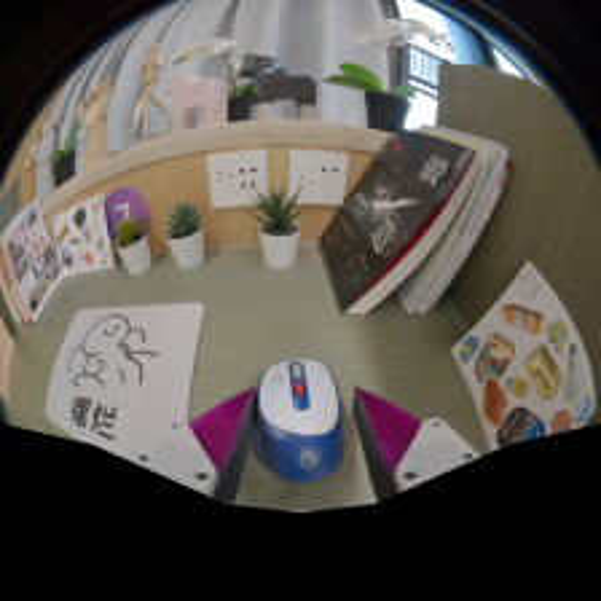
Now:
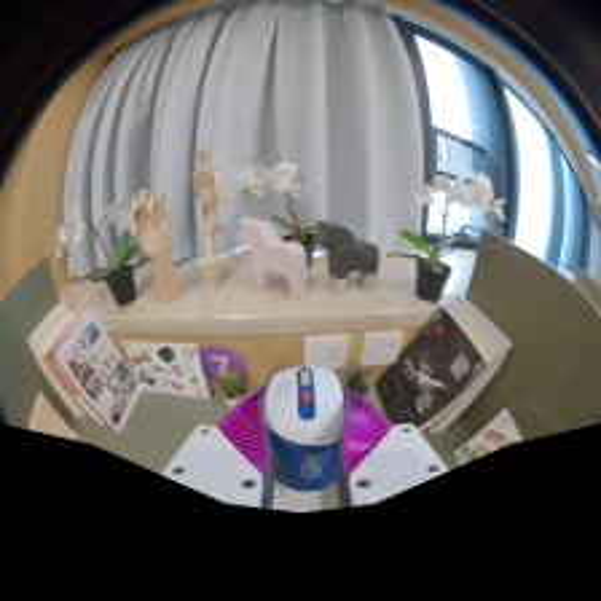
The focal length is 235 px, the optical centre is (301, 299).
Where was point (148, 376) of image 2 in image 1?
[67, 255]
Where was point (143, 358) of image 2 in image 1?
[64, 232]
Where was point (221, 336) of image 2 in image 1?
[123, 174]
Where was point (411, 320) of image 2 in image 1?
[358, 142]
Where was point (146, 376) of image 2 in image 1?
[66, 256]
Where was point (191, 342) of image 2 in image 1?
[99, 192]
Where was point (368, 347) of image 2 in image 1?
[297, 171]
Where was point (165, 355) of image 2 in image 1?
[78, 219]
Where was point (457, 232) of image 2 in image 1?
hidden
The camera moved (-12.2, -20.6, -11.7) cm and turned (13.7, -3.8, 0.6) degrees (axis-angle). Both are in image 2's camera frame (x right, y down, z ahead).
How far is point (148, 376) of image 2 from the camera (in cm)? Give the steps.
Match in image 1: (67, 255)
Lens distortion: too large to triangulate
Depth: about 46.7 cm
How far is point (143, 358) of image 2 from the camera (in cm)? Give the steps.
Match in image 1: (64, 232)
Lens distortion: too large to triangulate
Depth: about 44.8 cm
